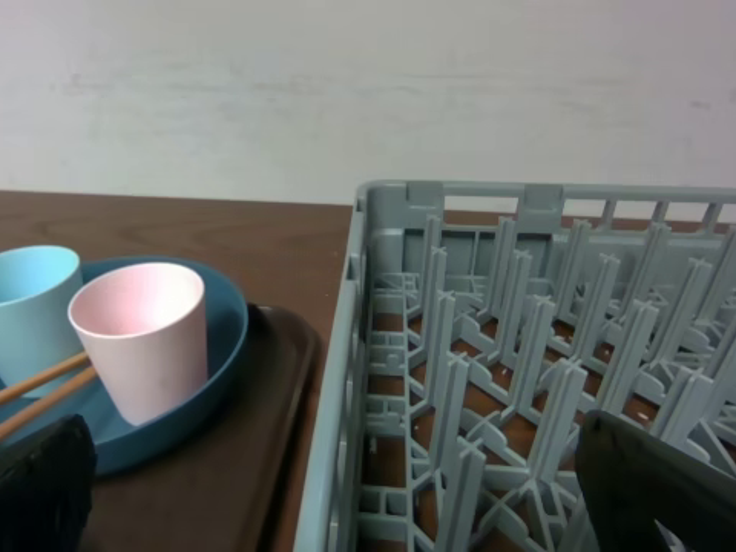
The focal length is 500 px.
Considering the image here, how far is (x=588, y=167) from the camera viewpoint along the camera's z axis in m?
0.554

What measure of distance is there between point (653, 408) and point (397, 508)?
0.622ft

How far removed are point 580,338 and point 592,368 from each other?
0.022 m

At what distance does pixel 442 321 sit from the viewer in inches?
11.89

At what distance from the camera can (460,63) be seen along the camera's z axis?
0.510m

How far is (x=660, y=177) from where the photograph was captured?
21.80 inches

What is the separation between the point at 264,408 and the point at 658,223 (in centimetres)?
32.9

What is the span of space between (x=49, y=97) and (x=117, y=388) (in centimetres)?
47.1

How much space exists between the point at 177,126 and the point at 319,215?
19.9 cm

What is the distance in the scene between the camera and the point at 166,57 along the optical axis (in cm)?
52.7

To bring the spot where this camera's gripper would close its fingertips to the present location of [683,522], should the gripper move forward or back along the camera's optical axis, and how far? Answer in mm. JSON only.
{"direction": "back", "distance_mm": 22}

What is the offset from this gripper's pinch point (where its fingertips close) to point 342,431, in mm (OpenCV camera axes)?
(-1, 26, 99)

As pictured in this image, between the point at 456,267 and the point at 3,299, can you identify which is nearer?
the point at 3,299

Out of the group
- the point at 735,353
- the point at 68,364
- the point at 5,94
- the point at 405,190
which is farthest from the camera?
the point at 5,94

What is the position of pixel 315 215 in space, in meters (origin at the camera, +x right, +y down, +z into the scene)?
(-0.063, -0.071, 0.578)

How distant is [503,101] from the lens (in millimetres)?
525

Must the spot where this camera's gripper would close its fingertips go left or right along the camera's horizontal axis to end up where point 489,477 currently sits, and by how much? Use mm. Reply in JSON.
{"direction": "right", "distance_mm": 73}

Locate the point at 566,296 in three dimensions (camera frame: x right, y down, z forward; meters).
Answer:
(0.156, 0.016, 0.408)

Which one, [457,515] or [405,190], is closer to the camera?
[457,515]

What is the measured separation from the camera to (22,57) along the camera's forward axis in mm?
539

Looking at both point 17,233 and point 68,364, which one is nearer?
point 68,364

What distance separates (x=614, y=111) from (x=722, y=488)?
0.532m

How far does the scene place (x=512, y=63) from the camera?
0.507m

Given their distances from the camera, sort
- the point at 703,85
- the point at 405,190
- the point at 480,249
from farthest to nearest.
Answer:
the point at 703,85 > the point at 480,249 > the point at 405,190

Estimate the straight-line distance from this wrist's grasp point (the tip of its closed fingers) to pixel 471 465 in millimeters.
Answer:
128

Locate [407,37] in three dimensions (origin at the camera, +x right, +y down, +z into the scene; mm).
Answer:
(38, -239, 500)

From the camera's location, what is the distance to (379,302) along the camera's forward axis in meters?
0.412
